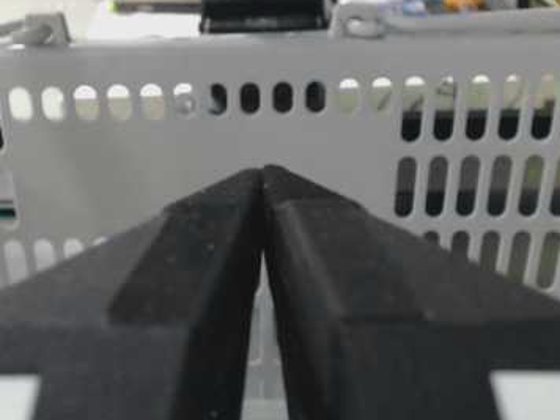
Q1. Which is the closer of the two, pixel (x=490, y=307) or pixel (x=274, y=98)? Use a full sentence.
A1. Of pixel (x=490, y=307) and pixel (x=274, y=98), nearest the camera position is pixel (x=490, y=307).

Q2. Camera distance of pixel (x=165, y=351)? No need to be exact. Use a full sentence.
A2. As far as I can tell, pixel (x=165, y=351) is 9 cm from the camera.

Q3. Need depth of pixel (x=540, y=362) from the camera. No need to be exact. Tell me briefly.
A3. The depth at pixel (x=540, y=362) is 8 cm.

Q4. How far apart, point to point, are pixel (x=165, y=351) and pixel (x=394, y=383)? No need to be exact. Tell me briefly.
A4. As the crow flies, pixel (x=165, y=351) to pixel (x=394, y=383) is 2 cm.

